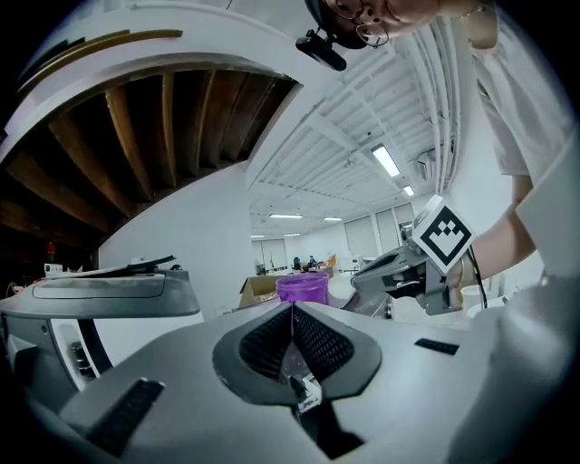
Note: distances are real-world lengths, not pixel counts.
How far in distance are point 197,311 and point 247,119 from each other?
153.0 cm

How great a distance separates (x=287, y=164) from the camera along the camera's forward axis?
2.183 m

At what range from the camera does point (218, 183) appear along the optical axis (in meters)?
1.483

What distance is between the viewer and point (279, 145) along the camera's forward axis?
1488 mm

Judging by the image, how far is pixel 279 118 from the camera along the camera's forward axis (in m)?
1.106

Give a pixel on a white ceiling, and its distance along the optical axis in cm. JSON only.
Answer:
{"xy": [363, 117], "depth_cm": 132.6}

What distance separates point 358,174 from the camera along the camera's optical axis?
8.605 feet

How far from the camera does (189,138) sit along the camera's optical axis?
2.697 feet

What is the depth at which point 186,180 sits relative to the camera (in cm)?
122.0

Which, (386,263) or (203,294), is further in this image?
(203,294)

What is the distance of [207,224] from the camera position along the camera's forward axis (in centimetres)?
138.1

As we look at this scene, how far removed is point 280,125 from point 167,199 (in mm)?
1391

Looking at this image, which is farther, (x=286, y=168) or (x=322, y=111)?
(x=286, y=168)

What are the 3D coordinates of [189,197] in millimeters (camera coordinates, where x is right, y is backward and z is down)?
(-1079, -1257, -386)

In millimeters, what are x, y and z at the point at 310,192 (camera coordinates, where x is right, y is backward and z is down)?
(500, -3262, -992)

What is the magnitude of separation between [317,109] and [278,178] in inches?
63.52

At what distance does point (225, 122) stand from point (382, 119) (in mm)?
1908

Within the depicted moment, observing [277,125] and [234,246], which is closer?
[277,125]
